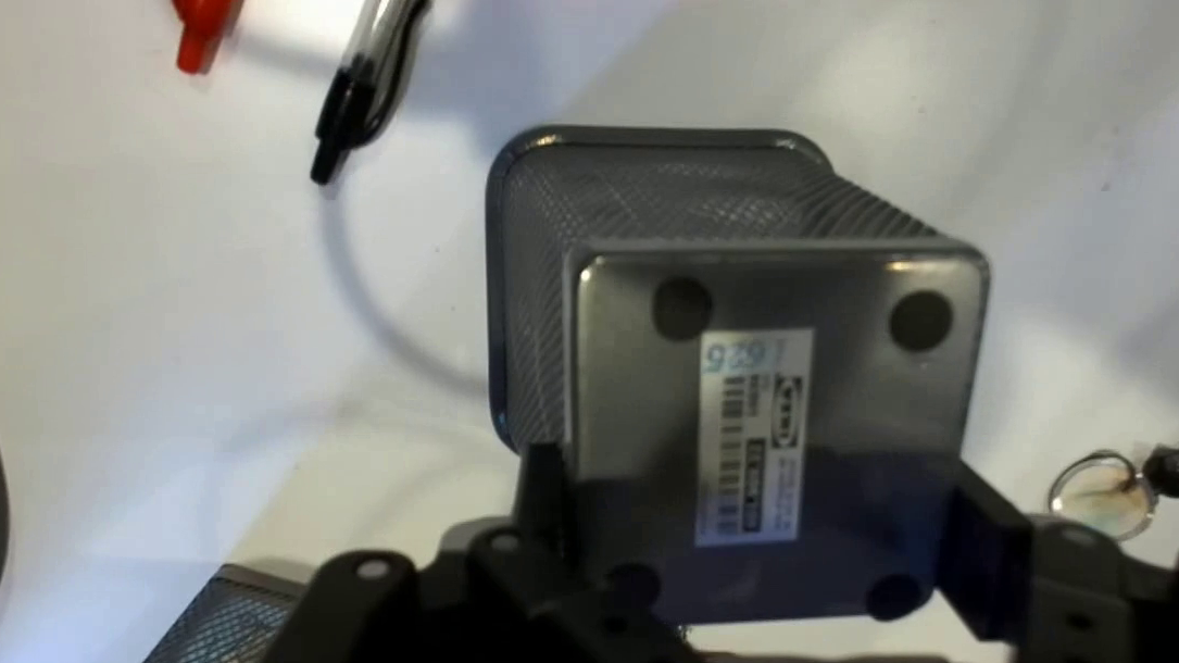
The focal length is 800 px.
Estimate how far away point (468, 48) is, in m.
0.205
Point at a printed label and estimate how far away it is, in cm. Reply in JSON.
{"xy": [755, 362], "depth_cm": 13.2}
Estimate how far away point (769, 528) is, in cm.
14.2
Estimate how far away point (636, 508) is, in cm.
13.8
